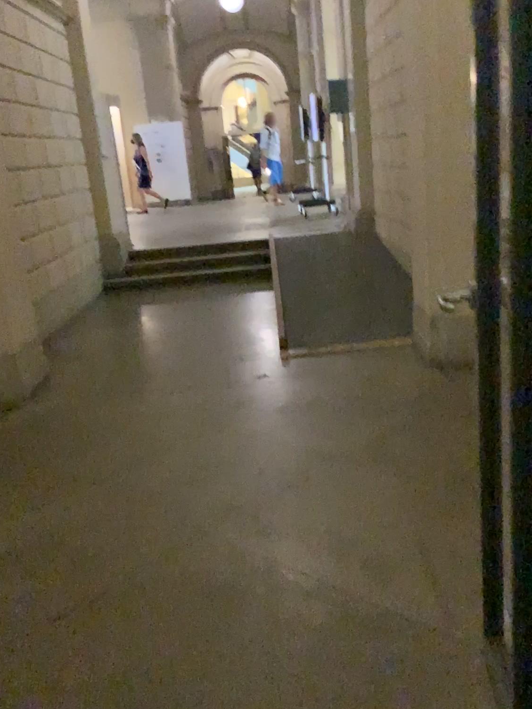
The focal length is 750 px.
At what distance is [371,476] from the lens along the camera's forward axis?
10.8 feet

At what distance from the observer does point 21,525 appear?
10.4ft

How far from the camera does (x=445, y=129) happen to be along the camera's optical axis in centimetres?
443

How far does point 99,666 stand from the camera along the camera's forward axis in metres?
2.21

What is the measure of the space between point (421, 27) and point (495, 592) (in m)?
3.76

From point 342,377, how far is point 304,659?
2.67 metres

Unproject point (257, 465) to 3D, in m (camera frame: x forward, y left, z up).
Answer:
(3.52, 0.04, -0.52)

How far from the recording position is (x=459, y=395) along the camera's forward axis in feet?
13.9

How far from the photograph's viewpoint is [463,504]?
2.98 m

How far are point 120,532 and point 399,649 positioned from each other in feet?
4.29

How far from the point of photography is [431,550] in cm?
266

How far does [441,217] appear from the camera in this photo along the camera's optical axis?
457 cm

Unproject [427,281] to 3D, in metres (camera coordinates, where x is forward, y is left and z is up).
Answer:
(4.81, -1.04, 0.47)

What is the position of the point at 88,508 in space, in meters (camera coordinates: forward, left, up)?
(3.26, 0.77, -0.67)

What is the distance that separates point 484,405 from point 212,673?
1078mm

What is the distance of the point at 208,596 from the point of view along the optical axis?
2516 mm
